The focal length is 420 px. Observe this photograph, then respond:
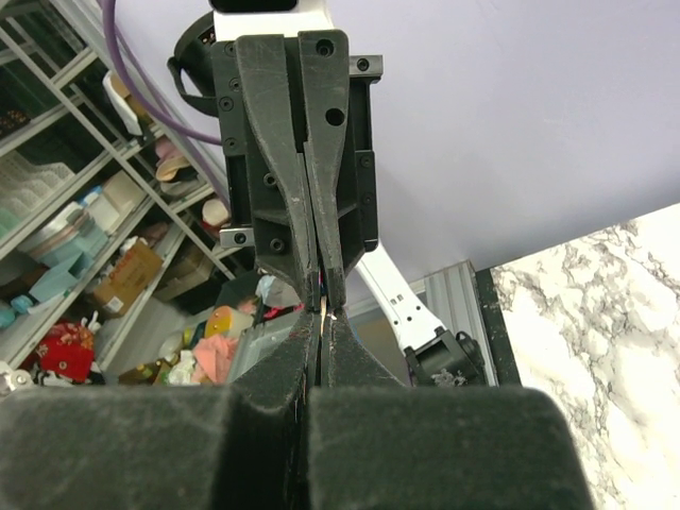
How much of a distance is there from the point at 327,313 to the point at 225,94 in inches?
4.56

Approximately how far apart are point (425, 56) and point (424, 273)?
1.352ft

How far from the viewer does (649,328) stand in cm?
53.9

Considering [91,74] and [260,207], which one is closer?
[260,207]

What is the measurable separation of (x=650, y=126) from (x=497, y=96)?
0.24 metres

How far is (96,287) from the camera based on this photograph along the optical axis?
2011 millimetres

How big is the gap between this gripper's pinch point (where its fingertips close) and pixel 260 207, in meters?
0.07

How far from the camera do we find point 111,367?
2.08 meters

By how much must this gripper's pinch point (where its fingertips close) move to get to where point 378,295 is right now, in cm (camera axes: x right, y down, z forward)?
(5.3, 3.1, 39.9)

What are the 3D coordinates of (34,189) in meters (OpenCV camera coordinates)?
(-1.562, -0.343, 2.087)

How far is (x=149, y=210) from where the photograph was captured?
8.535 feet

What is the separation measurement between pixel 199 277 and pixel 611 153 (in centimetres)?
248.2

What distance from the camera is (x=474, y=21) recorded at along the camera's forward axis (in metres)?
0.55

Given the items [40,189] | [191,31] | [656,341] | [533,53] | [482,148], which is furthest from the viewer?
[40,189]

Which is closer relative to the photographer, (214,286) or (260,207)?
(260,207)

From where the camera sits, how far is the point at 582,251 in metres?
0.68

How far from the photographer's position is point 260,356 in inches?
37.32

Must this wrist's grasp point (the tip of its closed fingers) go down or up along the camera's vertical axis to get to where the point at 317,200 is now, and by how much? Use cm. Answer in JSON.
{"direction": "up", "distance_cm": 4.0}

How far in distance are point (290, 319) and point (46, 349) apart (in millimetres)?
1313

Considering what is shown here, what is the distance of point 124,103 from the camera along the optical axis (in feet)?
6.79

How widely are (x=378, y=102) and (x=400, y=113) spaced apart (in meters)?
0.04

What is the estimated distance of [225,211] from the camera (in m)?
2.35

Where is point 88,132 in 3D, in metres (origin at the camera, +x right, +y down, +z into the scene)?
(-1.433, -0.705, 2.327)

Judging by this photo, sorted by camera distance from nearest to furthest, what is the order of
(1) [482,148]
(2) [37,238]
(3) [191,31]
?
1. (3) [191,31]
2. (1) [482,148]
3. (2) [37,238]

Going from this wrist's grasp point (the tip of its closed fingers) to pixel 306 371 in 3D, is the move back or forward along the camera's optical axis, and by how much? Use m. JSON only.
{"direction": "back", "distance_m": 0.060}

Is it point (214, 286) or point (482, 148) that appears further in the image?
point (214, 286)

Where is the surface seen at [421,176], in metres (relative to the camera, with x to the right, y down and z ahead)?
(0.132, -0.136, 0.703)
